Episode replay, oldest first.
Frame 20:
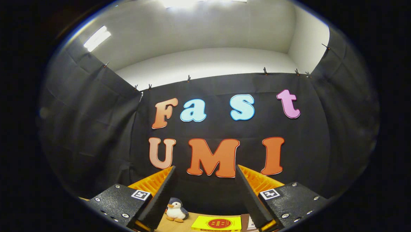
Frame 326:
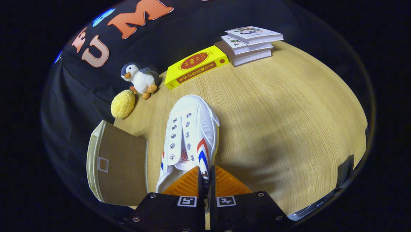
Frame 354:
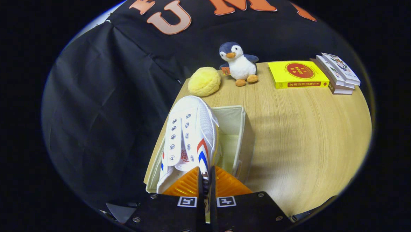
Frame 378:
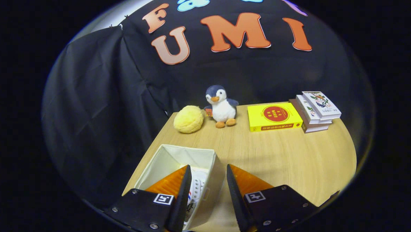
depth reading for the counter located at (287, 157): 325 millimetres
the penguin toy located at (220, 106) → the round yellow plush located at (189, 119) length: 180 millimetres
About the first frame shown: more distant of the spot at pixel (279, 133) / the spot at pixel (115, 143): The spot at pixel (115, 143)
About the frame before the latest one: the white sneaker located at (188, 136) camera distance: 154 millimetres
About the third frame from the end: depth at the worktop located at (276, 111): 217 millimetres
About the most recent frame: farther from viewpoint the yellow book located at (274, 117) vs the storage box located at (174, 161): The yellow book
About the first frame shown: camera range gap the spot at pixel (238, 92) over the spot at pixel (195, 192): 251 millimetres
